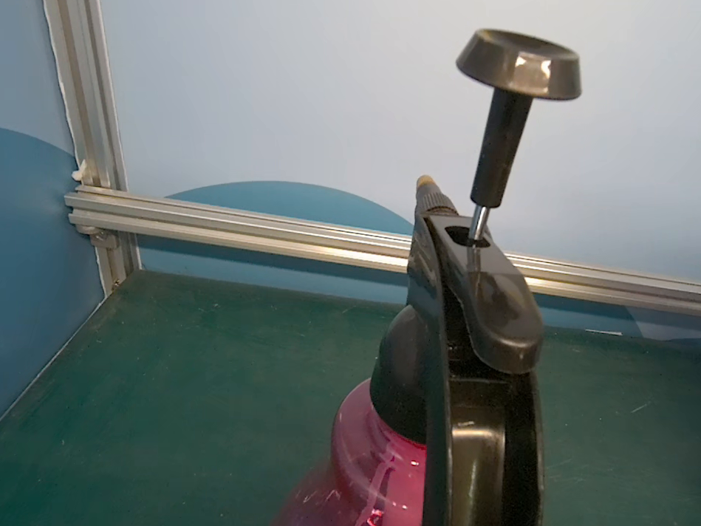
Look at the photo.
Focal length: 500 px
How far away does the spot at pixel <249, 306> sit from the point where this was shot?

0.527 m

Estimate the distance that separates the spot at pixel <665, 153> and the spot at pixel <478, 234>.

0.430 m

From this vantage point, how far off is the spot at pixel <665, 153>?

0.461 m

